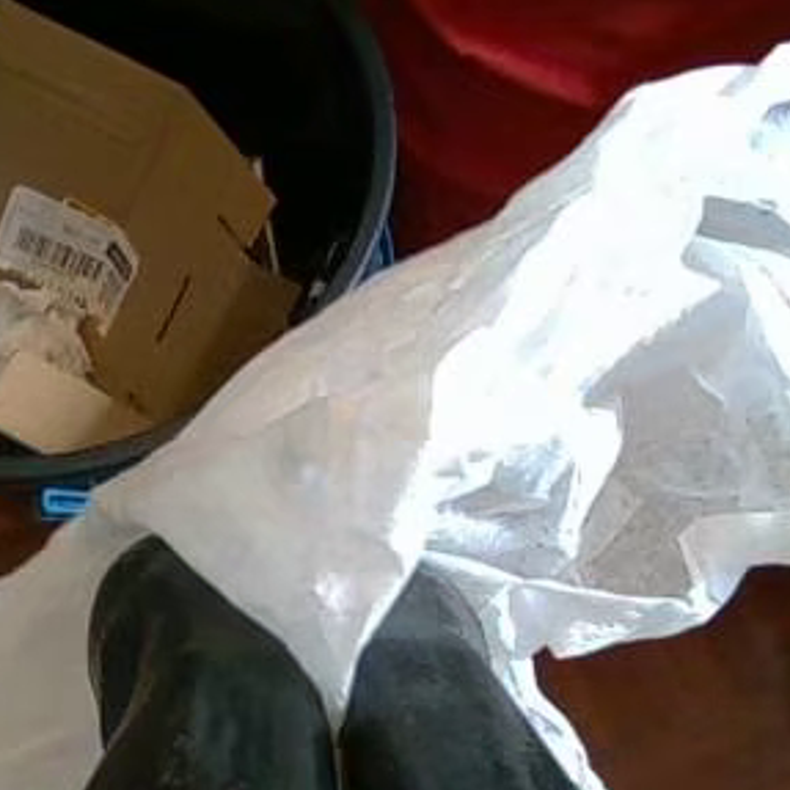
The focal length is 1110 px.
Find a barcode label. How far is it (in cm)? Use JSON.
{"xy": [59, 246], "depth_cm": 61.1}
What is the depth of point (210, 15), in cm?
54.5
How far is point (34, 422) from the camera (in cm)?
51.6
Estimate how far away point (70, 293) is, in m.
0.619
